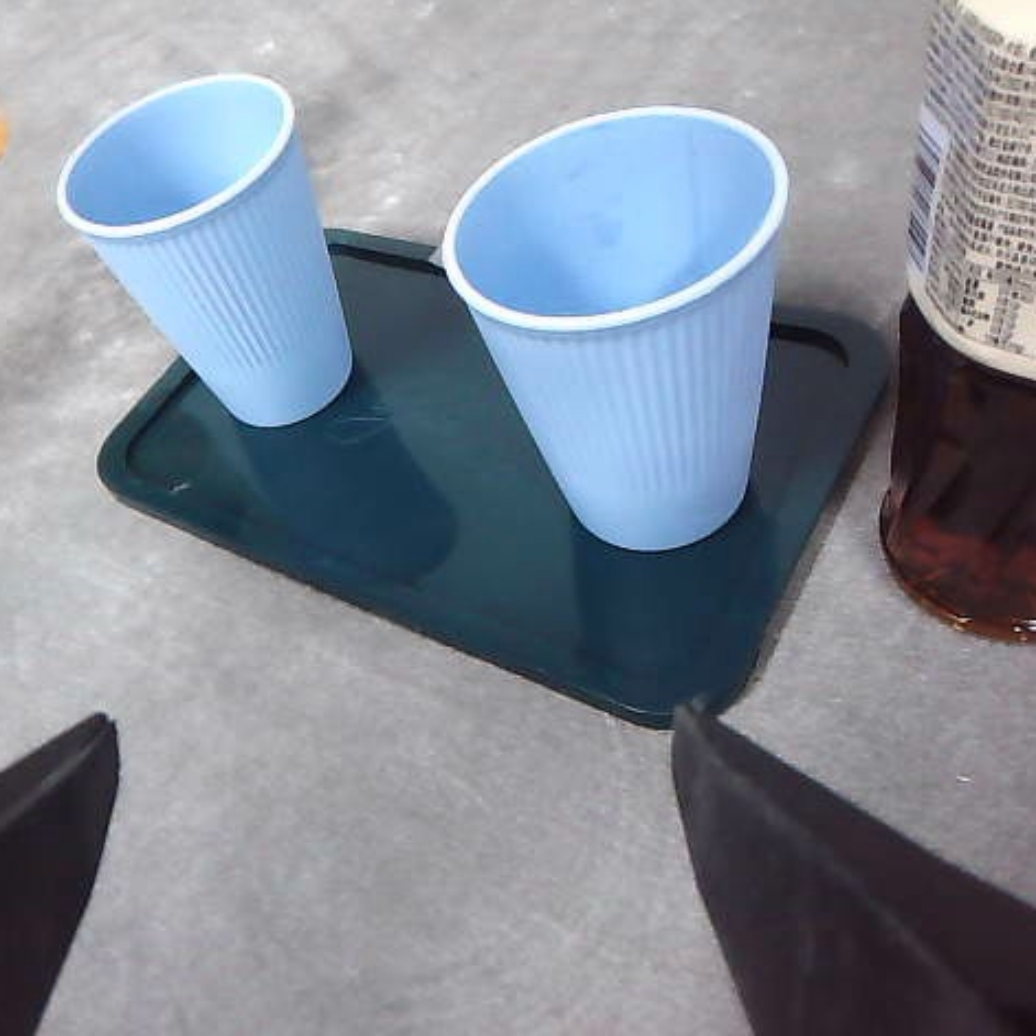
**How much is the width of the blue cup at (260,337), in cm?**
Approximately 7.0 centimetres

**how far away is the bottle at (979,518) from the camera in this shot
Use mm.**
Approximately 235 millimetres

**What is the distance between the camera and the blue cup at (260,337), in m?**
Approximately 0.348 metres

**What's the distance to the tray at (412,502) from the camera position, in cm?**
Approximately 34.6 centimetres

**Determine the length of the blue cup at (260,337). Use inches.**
Approximately 4.7 inches

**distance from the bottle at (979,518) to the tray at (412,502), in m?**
Approximately 0.172 metres

